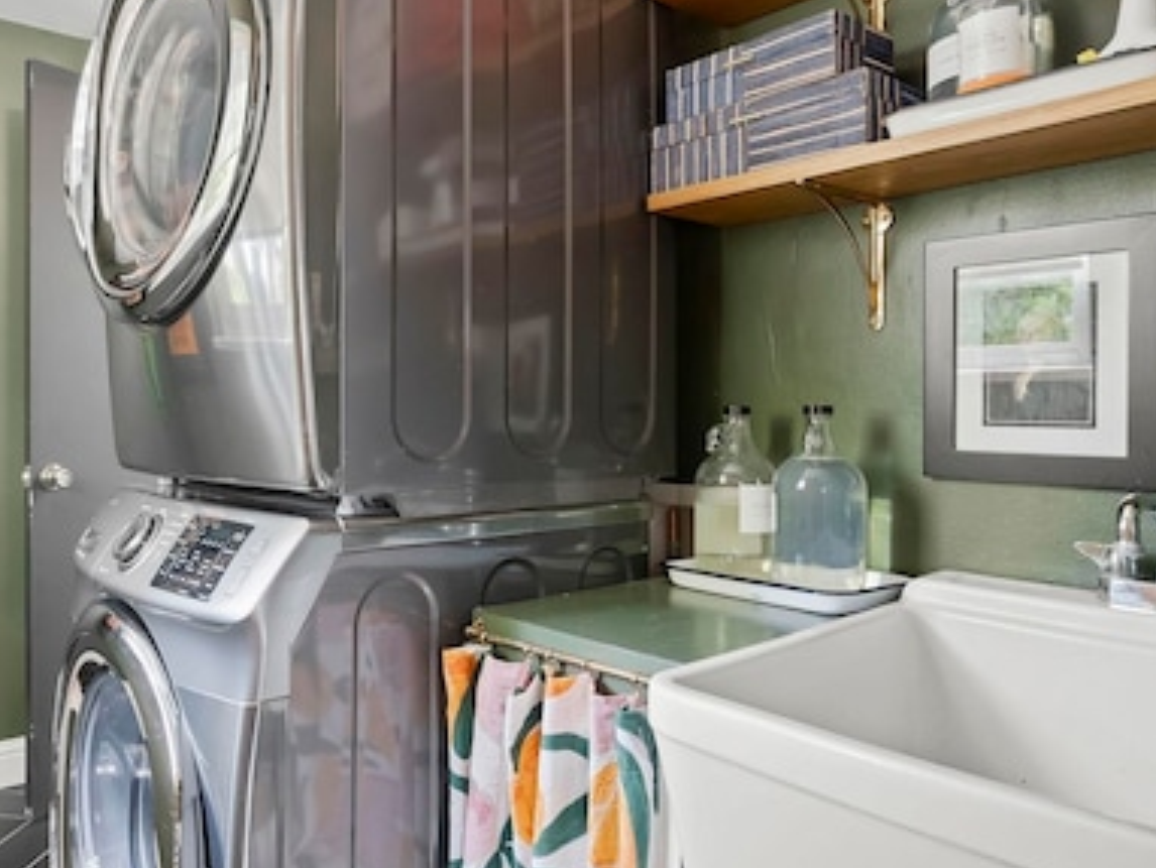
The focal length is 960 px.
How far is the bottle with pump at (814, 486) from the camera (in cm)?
150.8
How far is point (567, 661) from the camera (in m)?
1.307
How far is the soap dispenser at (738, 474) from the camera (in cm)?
167.3
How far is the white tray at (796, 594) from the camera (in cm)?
146.1
